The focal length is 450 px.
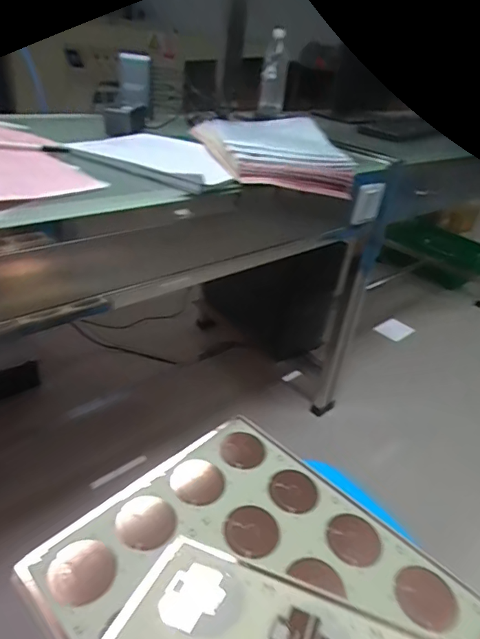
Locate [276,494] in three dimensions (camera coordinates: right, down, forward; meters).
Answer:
(0.045, 0.214, 0.548)

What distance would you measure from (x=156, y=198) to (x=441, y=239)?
1.91 meters

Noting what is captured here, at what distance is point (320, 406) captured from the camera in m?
1.29

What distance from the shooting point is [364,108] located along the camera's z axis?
1484 mm

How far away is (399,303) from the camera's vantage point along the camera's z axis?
1992 millimetres

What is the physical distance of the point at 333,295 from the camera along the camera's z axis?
1.27 metres

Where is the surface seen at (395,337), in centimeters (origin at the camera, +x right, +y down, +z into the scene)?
(70.5, 7.9, 202.5)

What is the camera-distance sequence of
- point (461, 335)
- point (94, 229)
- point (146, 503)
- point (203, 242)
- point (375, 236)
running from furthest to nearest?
point (461, 335), point (375, 236), point (203, 242), point (94, 229), point (146, 503)

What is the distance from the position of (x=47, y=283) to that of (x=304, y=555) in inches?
19.67

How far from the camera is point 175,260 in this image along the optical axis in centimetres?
75.0

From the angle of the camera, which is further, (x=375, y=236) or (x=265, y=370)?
(x=265, y=370)

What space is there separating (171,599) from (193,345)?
1237mm

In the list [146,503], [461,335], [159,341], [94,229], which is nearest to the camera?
[146,503]

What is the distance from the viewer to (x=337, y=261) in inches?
48.00

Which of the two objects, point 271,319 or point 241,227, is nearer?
point 241,227

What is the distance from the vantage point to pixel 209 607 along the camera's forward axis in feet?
1.16

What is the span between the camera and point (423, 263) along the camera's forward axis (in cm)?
212.9

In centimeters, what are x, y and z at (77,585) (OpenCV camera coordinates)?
(-16.2, 26.4, 44.5)

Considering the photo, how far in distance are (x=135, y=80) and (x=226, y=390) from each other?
80.1 cm

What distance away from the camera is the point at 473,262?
2137 millimetres

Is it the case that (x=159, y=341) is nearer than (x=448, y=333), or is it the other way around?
(x=159, y=341)

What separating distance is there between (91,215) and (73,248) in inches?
2.23

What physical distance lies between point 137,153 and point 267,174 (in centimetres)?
29.2
